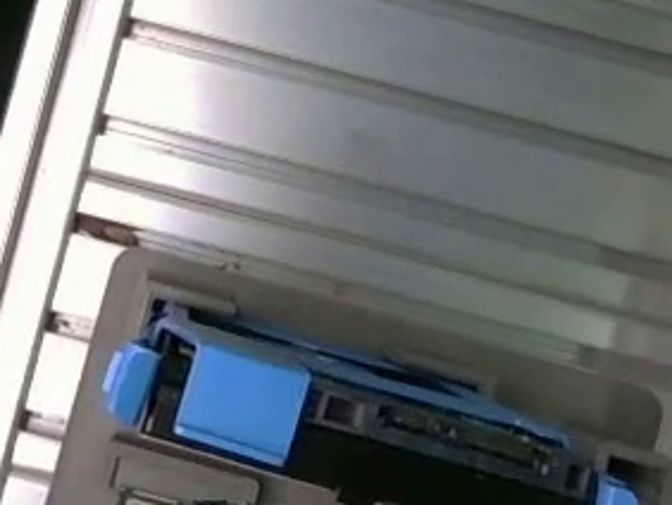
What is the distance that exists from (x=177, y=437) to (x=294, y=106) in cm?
18.8

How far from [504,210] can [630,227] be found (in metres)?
0.050

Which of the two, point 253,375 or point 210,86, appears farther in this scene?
point 210,86

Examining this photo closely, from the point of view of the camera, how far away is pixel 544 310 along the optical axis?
15.29 inches

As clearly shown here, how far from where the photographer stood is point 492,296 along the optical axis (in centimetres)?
38.5

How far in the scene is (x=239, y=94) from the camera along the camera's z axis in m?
0.369

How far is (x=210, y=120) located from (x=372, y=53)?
6.9 centimetres

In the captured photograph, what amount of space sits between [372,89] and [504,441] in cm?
18.5

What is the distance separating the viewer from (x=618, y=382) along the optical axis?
38.7 cm

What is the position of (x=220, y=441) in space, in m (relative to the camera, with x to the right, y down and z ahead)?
(-0.026, 0.042, 0.210)

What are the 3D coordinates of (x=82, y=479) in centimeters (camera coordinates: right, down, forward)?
(-9.6, 8.7, 35.4)

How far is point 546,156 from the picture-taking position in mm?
387

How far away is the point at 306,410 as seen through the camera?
0.217 m

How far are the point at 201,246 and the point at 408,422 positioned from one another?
16.8 centimetres

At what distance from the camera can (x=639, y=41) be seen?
1.286ft

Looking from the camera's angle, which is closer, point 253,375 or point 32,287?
point 253,375

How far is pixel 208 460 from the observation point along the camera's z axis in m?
0.356

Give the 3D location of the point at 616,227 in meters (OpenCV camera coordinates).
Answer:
(0.108, -0.011, 0.392)

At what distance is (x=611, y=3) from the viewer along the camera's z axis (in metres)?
0.390

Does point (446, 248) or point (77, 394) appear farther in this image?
point (446, 248)

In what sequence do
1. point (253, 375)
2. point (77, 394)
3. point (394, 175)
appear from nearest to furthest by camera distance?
point (253, 375) < point (77, 394) < point (394, 175)

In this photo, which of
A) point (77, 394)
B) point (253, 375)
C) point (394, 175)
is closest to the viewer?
point (253, 375)
